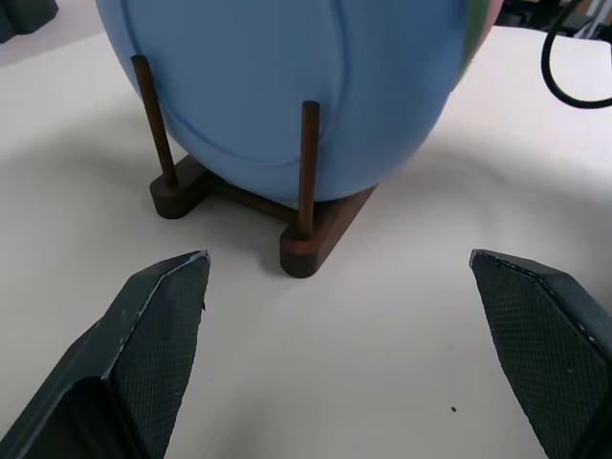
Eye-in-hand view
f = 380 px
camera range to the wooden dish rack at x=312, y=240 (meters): 0.205
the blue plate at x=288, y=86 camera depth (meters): 0.156
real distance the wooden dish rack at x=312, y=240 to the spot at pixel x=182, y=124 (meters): 0.096
